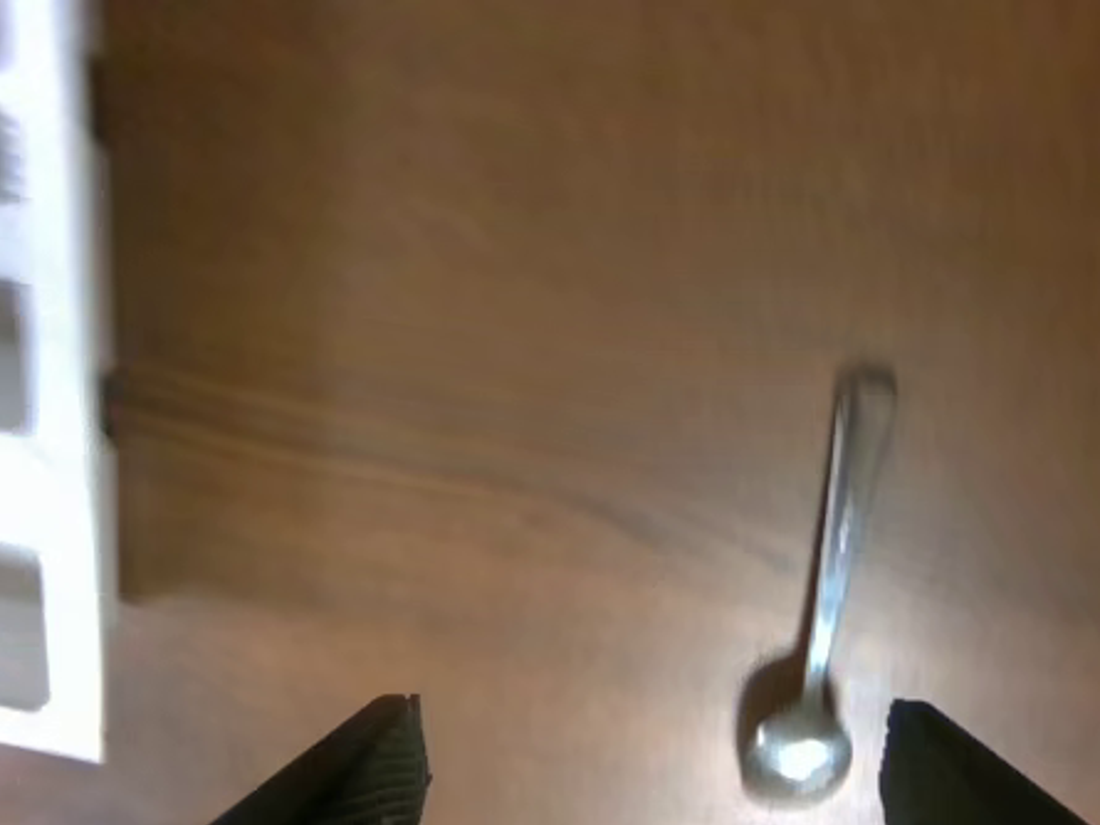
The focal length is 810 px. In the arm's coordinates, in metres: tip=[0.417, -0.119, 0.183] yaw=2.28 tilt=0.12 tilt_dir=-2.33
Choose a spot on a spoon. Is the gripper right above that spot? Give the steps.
Spoon: pixel (797, 754)
Spot straight below the gripper: (655, 374)
Error right in the picture ≈ 0.056 m
Error up in the picture ≈ -0.148 m
Picture right, in the arm's axes = (cos(yaw), sin(yaw)) = (cos(2.28), sin(2.28)) = (-0.651, 0.759)
Picture up, in the arm's axes = (-sin(yaw), cos(yaw)) = (-0.759, -0.651)
Move = error right * picture right + error up * picture up = 0.056 * (-0.651, 0.759) + (-0.148) * (-0.759, -0.651) = (0.076, 0.139) m
Goal = tip + move = (0.417, -0.119) + (0.076, 0.139) = (0.493, 0.020) m
Distance to move = sqrt(0.076^2 + 0.139^2) = 0.158 m
Lined up (within 0.02 m)? 0.158 >= 0.02, so no
